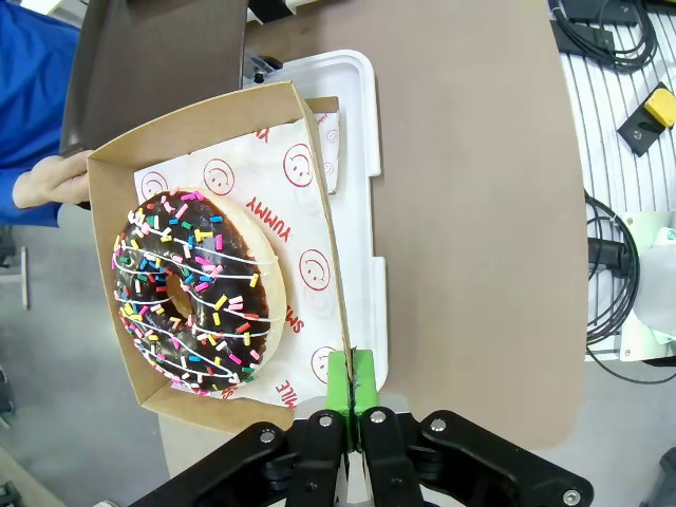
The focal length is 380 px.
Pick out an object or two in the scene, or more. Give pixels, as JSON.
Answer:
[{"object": "cardboard box", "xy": [317, 254]}]

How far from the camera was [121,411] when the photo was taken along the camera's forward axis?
1.855 m

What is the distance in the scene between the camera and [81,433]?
2040 millimetres

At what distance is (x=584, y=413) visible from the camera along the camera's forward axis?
1110 millimetres

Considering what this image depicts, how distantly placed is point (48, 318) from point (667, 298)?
304.4cm

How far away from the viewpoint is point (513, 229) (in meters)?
0.423

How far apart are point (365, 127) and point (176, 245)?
0.346 metres

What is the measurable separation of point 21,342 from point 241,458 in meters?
3.450

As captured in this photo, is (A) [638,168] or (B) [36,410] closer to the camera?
(A) [638,168]

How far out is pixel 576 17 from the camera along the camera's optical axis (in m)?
0.480

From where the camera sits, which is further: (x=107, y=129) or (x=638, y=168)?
(x=638, y=168)

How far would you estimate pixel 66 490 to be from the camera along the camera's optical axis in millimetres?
2256

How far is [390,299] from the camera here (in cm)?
47.3

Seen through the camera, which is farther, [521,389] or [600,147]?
[600,147]

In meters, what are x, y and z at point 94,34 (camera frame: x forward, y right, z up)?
(0.377, -0.327, 0.303)

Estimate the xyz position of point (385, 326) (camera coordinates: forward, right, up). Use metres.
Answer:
(0.452, 0.057, -0.082)

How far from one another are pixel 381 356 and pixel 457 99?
33.5cm

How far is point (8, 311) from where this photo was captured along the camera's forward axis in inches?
94.34
